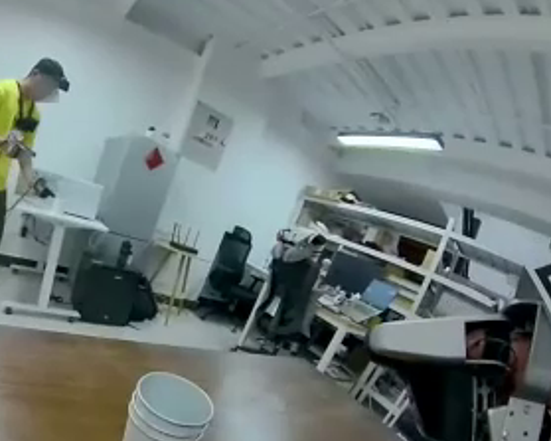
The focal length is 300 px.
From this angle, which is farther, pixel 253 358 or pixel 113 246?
pixel 113 246

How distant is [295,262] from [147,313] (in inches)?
52.87

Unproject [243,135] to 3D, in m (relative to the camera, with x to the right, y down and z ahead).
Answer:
(-0.325, -0.974, 3.602)

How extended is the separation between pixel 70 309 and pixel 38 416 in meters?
2.12

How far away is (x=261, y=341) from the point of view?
3.03m

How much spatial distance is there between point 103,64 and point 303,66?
6.086 ft

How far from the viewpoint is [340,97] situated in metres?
3.79

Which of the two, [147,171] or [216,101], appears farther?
[216,101]

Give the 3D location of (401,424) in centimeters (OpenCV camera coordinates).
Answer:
(87.3, 114.0, 162.2)

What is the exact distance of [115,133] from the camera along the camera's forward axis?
266.3 centimetres

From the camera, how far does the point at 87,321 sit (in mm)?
1811

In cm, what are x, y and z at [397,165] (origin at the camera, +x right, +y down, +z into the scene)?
(164.3, -77.4, 436.5)

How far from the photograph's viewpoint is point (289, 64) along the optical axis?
322.4cm

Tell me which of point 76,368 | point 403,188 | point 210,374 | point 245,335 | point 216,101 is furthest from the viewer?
point 403,188

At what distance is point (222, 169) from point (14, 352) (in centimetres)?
326.2

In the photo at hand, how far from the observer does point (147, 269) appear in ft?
9.15

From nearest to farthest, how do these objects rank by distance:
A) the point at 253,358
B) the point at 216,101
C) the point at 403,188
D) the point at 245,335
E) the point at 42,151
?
the point at 253,358
the point at 42,151
the point at 245,335
the point at 216,101
the point at 403,188

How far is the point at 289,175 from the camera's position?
4276mm

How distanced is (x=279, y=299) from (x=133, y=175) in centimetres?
158.5

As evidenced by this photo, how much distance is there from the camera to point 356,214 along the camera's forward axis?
4.03 meters

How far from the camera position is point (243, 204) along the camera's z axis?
3772 millimetres

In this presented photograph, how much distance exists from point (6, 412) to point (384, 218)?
3724mm
